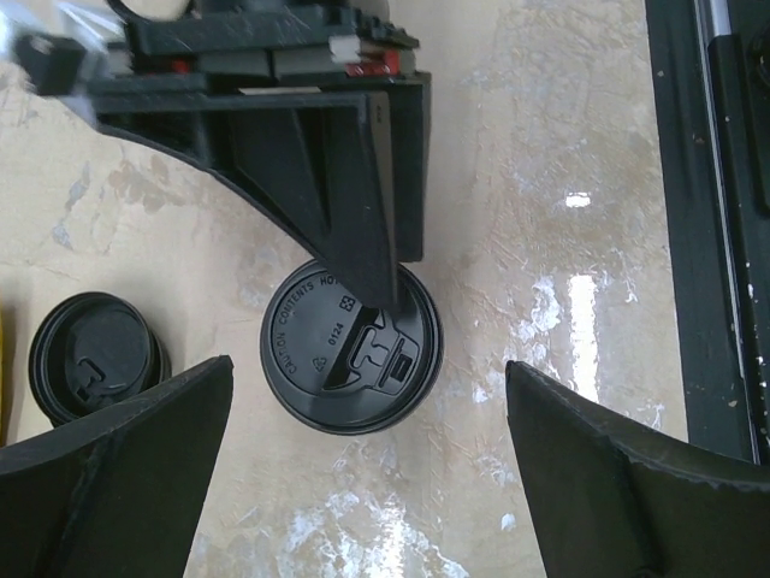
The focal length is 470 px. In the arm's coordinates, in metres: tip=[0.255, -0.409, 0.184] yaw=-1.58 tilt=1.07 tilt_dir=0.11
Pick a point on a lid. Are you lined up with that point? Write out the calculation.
Lid: pixel (351, 367)
Going straight down, the gripper lands at: (403, 377)
Error right in the picture: about -0.023 m
Error up in the picture: about 0.004 m
Picture right, in the arm's axes = (cos(yaw), sin(yaw)) = (cos(-1.58), sin(-1.58)) = (-0.009, -1.000)
Picture up, in the arm's axes = (-sin(yaw), cos(yaw)) = (1.000, -0.009)
Move = error right * picture right + error up * picture up = -0.023 * (-0.009, -1.000) + 0.004 * (1.000, -0.009) = (0.004, 0.023) m
Goal = tip + move = (0.255, -0.409) + (0.004, 0.023) = (0.259, -0.386) m
Distance to move = sqrt(0.004^2 + 0.023^2) = 0.023 m
Lined up (within 0.02 m)? 0.023 >= 0.02, so no
